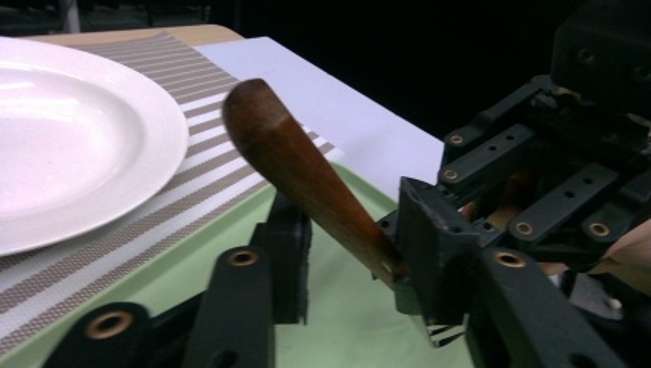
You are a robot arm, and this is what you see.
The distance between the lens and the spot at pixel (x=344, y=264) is 254 mm.
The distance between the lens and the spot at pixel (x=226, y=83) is 396 mm.
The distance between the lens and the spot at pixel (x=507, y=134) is 149 mm.
